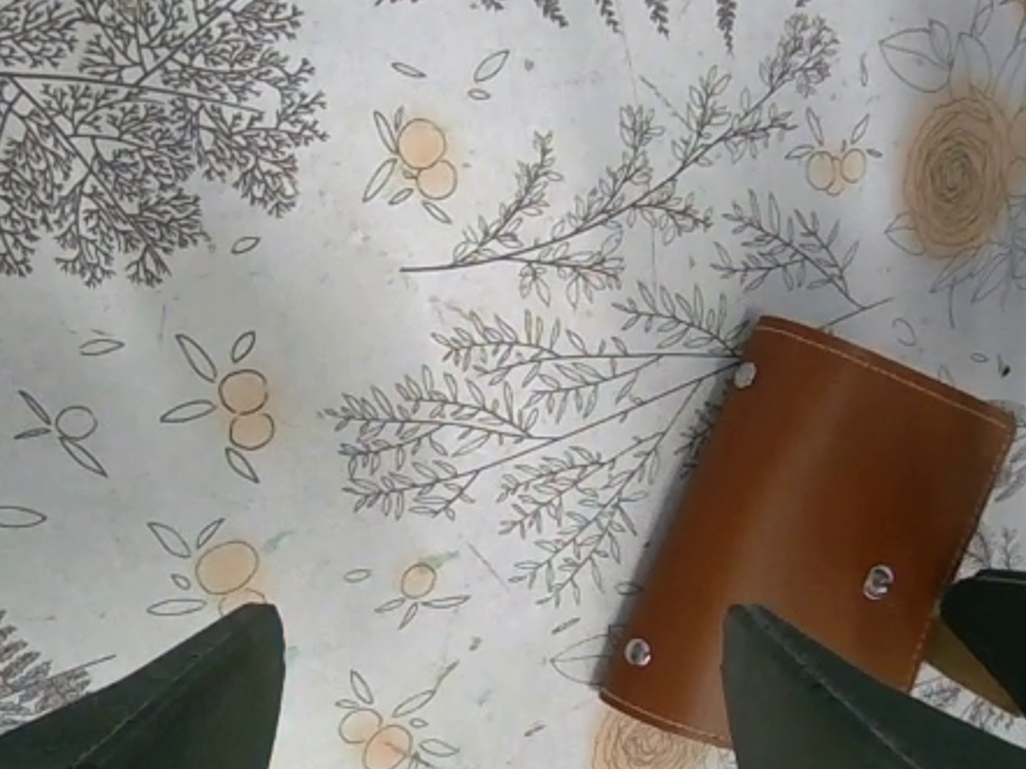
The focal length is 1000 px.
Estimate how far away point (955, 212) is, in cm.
27.0
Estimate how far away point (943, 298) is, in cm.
27.7
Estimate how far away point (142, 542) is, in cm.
19.7
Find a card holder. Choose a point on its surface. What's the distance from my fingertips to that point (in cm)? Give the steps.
Where the fingertips would meet: at (505, 613), depth ≈ 14.9 cm
Card holder: at (832, 498), depth ≈ 24.3 cm
Forward = object depth - fingertip depth = 24.3 - 14.9 = 9.4 cm
Right of the fingertips ≈ 7.8 cm
Down from the fingertips ≈ -1.6 cm
Straight-line distance = √(forward² + right² + down²) = √(9.4² + 7.8² + (-1.6)²) = 12.3 cm
